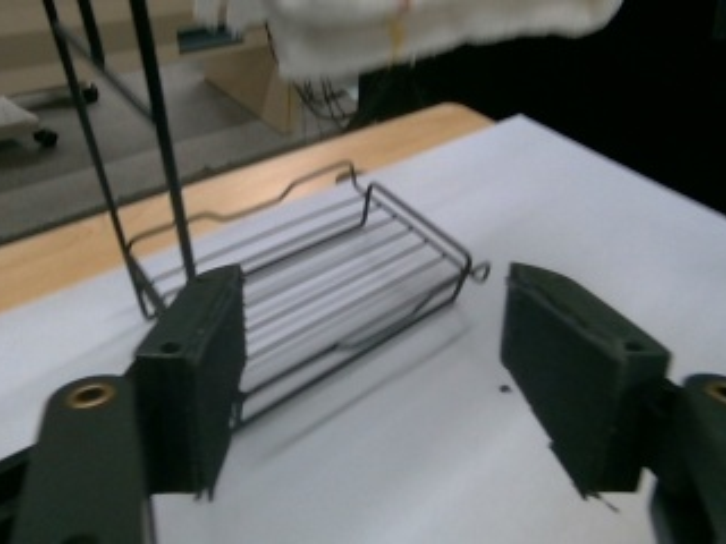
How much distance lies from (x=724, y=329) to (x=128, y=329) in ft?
1.436

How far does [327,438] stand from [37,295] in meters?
0.245

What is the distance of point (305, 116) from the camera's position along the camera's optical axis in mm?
1763

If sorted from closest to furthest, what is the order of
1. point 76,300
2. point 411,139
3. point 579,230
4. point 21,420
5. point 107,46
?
point 21,420 → point 76,300 → point 579,230 → point 411,139 → point 107,46

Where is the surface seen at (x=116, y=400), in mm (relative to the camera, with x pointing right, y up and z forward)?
(-32, -17, 61)

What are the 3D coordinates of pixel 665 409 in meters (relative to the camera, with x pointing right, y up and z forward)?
(0.041, -0.019, 0.071)

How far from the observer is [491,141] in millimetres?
581

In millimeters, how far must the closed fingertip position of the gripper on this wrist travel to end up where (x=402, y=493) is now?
190

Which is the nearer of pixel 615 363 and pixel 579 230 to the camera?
pixel 615 363

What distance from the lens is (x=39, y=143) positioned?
1.502m

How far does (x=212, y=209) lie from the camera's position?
44.6 centimetres

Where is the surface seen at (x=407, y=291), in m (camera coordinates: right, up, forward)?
(0.033, -0.015, 0.381)

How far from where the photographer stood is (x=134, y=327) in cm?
31.8

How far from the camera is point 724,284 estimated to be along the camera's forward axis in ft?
1.429

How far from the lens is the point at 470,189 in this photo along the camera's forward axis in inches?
19.67

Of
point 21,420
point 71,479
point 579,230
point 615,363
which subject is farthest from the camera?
point 579,230

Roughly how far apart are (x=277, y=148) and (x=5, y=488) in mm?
1703

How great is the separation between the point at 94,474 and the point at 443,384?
28.9 cm

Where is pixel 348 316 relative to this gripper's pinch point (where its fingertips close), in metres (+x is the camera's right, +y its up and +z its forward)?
(-0.011, -0.024, 0.240)

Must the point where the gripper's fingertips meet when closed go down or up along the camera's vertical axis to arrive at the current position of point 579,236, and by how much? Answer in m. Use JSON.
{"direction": "up", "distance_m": 0.039}

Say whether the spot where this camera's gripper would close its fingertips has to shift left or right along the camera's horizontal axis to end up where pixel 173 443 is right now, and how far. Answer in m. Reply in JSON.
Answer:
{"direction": "left", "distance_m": 0.028}

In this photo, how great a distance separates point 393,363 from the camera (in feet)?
1.080

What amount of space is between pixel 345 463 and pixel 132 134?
167.1cm

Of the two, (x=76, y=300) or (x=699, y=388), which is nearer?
(x=699, y=388)

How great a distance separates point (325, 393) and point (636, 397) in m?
0.248

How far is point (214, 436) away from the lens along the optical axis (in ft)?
0.249
